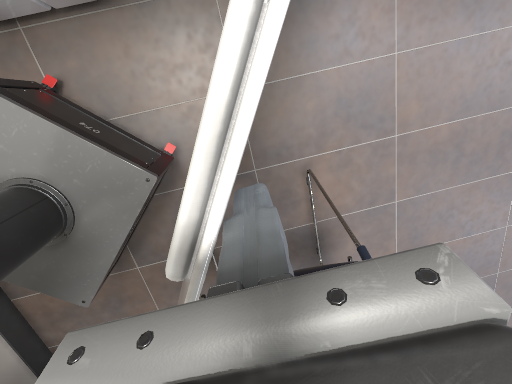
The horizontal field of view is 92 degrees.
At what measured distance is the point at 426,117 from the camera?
100.6 cm

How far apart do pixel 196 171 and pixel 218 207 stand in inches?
1.70

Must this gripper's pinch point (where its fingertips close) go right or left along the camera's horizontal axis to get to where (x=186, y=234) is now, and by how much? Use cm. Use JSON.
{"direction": "left", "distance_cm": 4.4}

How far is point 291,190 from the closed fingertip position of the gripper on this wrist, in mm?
904

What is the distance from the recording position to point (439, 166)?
1094mm

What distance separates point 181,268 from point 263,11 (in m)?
0.16

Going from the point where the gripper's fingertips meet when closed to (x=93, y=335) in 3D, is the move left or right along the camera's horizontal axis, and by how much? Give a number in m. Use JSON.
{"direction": "left", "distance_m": 0.046}

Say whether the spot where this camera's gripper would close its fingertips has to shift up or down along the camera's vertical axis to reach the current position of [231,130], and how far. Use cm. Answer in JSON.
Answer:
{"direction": "up", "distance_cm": 3.3}

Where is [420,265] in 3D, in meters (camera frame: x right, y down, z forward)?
(0.039, 0.018, 0.058)

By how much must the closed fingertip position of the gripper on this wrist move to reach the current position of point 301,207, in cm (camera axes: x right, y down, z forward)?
(20.1, 6.4, 92.6)

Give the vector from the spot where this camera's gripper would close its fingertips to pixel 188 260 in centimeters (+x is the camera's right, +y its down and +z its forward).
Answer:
(-4.5, 4.3, 1.6)

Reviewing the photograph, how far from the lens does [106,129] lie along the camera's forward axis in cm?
75.4

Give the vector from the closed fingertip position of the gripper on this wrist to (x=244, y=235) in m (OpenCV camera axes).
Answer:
(-0.004, 0.015, -0.045)

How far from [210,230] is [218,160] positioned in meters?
0.05

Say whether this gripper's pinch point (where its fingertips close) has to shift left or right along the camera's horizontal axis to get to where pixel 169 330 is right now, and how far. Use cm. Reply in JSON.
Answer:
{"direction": "left", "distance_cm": 2.1}

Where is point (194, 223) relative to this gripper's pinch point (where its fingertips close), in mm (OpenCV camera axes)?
(-39, 16, 5)

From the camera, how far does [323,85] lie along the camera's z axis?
2.995ft

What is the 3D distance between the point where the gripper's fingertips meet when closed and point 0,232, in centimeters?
59.6

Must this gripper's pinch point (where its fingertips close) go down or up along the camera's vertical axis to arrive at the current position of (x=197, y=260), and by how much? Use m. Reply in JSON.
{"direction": "down", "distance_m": 0.030}

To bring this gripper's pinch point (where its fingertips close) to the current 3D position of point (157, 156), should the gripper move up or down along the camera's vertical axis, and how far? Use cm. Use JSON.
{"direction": "up", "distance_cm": 12.1}
